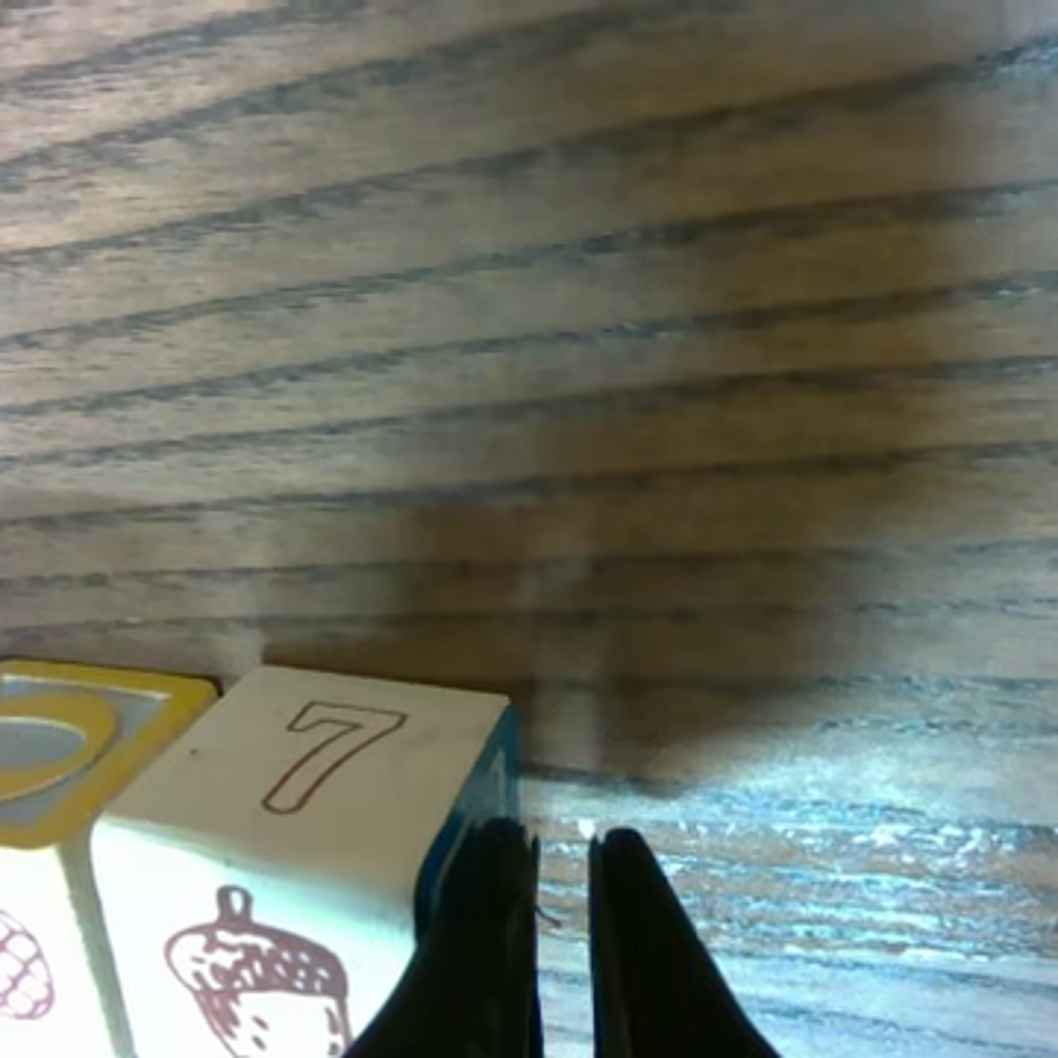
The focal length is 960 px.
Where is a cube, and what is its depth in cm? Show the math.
Location: (280, 836)
Edge pixels: (95, 862), (448, 862)
Size in the image = 448 - 95 = 353 px
Real size ≈ 3.2 cm
Depth = focal length × real size / size in the image = 960 × 3.2 / 353 = 8.7 cm
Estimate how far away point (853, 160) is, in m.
0.078
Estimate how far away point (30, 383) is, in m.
0.101
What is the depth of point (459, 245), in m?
0.087
